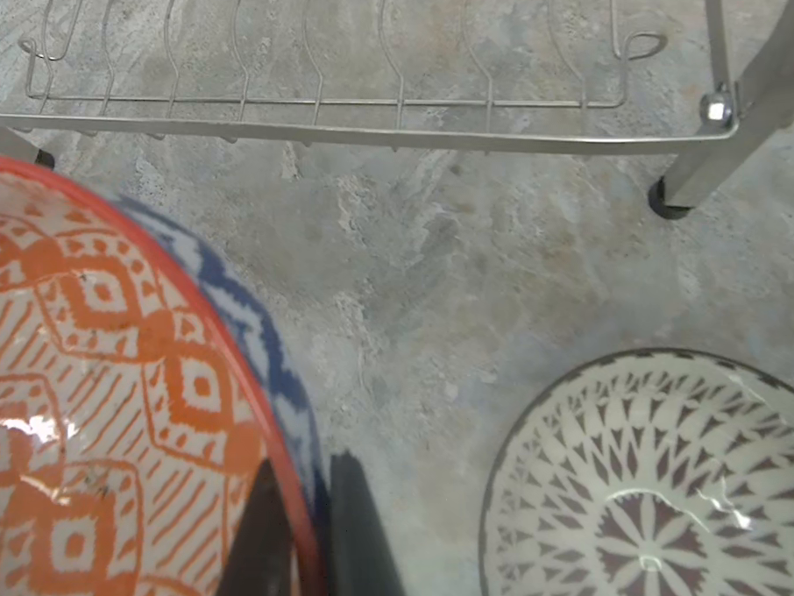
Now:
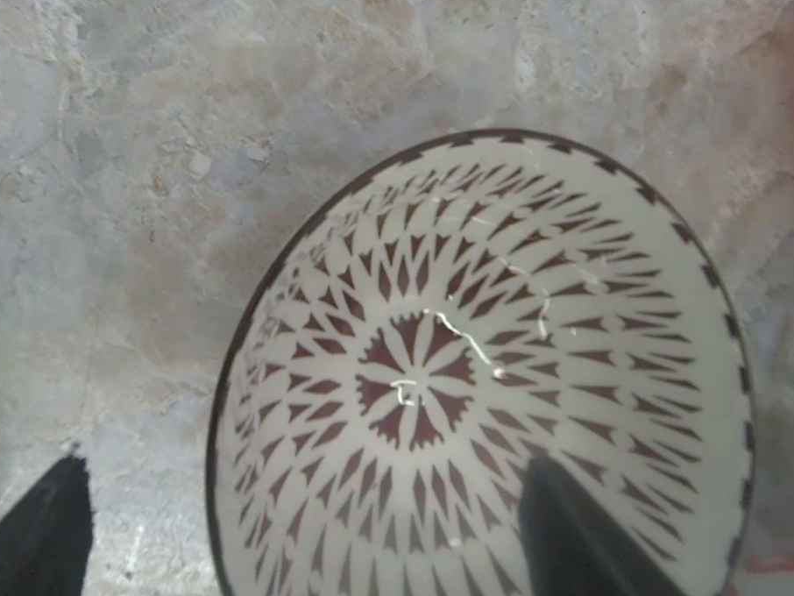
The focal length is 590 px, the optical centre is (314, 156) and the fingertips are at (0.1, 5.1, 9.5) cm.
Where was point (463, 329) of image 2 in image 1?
[682, 505]
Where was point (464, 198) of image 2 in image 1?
[639, 397]
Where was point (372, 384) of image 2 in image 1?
[612, 555]
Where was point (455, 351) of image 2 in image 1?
[680, 526]
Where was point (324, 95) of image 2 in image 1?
[528, 329]
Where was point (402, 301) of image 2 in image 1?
[620, 483]
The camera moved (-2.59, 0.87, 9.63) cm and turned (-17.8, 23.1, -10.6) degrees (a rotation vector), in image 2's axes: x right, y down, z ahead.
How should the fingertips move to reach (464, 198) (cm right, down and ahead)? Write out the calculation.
Same point in image 1: (639, 397)
Lens distortion: small
Without the rotation = (639, 397) rotated by (17.8, -23.1, 10.6) degrees = (336, 212)
Parallax in x = 336 − 464 = -128 px
Pixels from centre = 336 − 314 = 22 px
Depth = (focal length × move right − pixels from centre × move ahead) / parallax = (590 × (-2.59) − 22 × 9.63) / (-128) = (-1528.1 − 211.86) / (-128) = -1739.96 / (-128) = 13.6 cm
Right of the camera = (x − centre x) × depth / focal length = (464 − 314) × 13.6 / 590 = 3.5 cm
Down from the camera = (y − centre y) × depth / focal length = (198 − 156) × 13.6 / 590 = 1.0 cm
Offset = (right, down, depth) − fingertips = (3.5, 1.0, 13.6) − (0.1, 5.1, 9.5) = (3.4, -4.1, 4.1) cm
Would closing now pinch that exact spot? no
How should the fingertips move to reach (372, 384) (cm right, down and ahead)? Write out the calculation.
Same point in image 1: (612, 555)
Lens distortion: small, but non-square pixels can throw off triangulation
Estimated depth ≈ 16.3 cm
Right of the camera ≈ 1.6 cm
Down from the camera ≈ 5.9 cm
Offset = (right, down, depth) − fingertips = (1.6, 5.9, 16.3) − (0.1, 5.1, 9.5) = (1.5, 0.8, 6.8) cm
Would closing now pinch that exact spot? no
